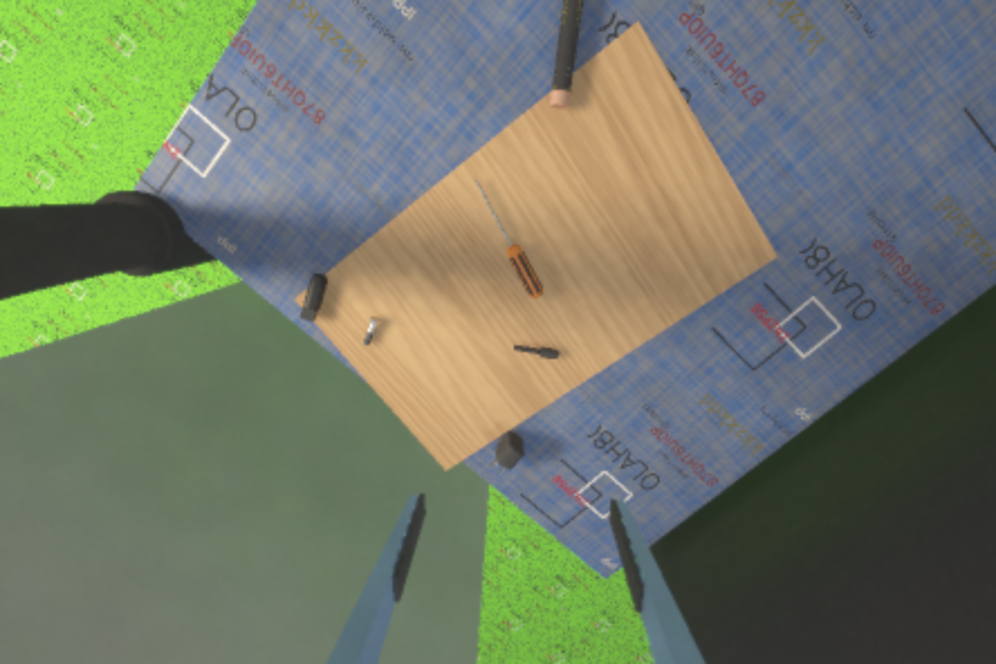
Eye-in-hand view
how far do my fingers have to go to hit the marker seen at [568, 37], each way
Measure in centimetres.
4.3 centimeters to the right; 25.3 centimeters up; 29.5 centimeters forward

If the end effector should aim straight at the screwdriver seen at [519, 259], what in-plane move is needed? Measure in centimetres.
0.1 centimeters to the right; 5.1 centimeters up

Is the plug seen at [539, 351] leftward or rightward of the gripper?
Right

